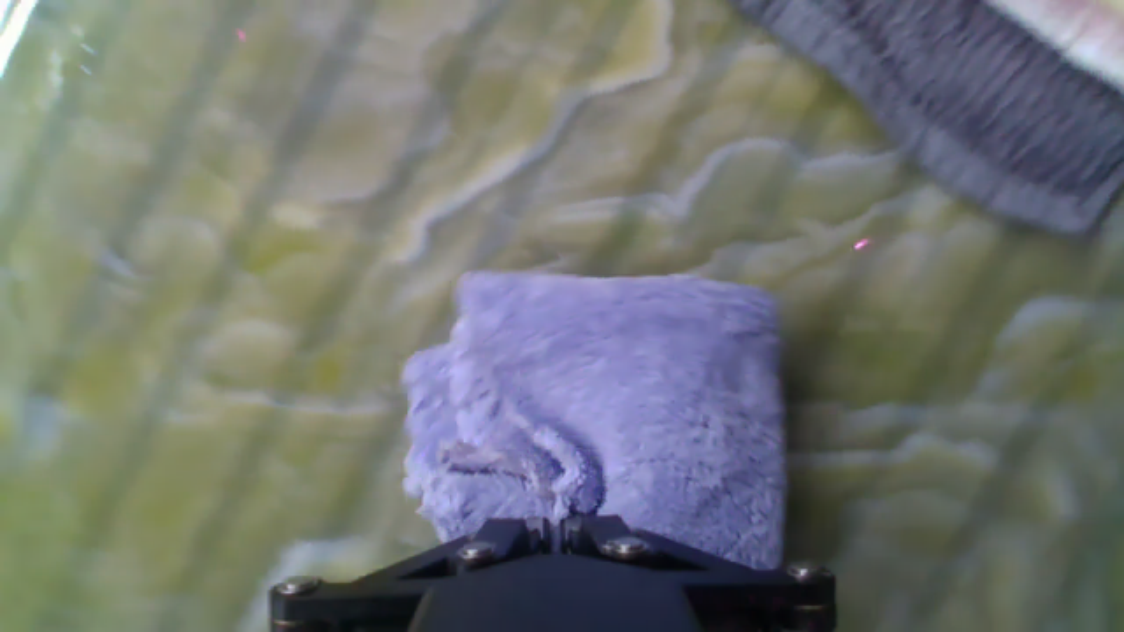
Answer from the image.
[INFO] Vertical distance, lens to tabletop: 11.4 inches
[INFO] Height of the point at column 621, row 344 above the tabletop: 2.3 inches
